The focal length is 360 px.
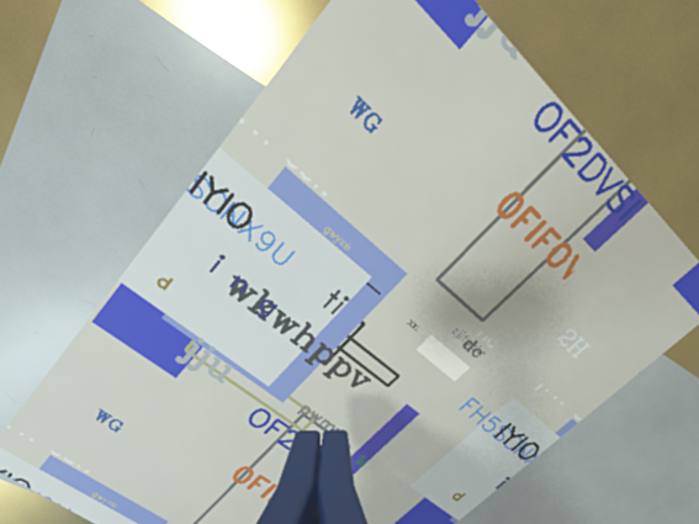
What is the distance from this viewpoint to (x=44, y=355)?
163mm

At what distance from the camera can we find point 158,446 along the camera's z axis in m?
0.177

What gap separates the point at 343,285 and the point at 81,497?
17.6 centimetres

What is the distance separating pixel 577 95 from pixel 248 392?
0.188 meters

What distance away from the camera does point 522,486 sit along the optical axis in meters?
0.186

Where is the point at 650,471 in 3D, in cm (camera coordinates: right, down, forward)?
(16.0, 11.2, 18.4)

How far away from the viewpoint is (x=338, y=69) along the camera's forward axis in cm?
13.2

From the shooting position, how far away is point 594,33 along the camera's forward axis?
12.9cm

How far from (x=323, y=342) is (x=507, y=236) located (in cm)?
9.3

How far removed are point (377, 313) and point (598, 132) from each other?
11.6cm

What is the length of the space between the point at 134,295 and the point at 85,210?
0.039 meters

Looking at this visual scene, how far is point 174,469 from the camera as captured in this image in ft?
0.593

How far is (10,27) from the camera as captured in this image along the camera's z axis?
129 millimetres

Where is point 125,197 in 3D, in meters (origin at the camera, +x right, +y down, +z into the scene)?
(-0.089, -0.025, 0.145)

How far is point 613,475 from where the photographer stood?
0.184 meters

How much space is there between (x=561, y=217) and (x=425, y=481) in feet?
0.482

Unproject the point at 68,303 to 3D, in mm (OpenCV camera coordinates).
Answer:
(-121, 18, 157)

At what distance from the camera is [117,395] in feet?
0.554
